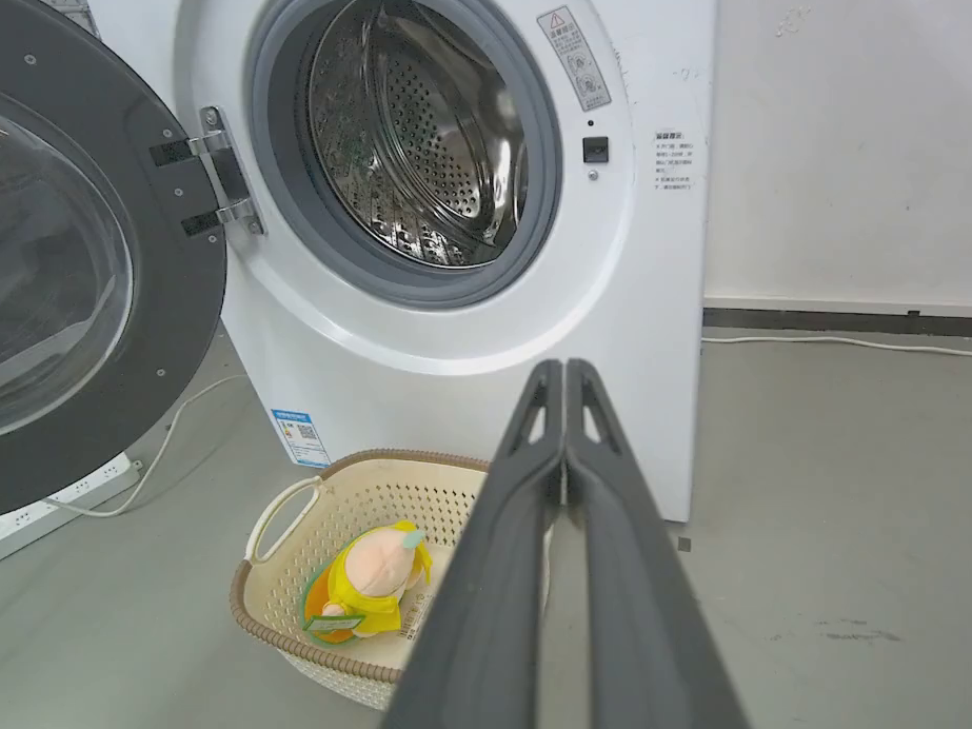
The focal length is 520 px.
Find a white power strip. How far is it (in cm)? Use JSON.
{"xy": [50, 515], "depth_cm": 79.2}
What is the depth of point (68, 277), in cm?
44.1
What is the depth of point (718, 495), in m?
0.727
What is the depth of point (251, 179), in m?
0.572
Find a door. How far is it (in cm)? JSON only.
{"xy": [18, 277], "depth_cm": 41.3}
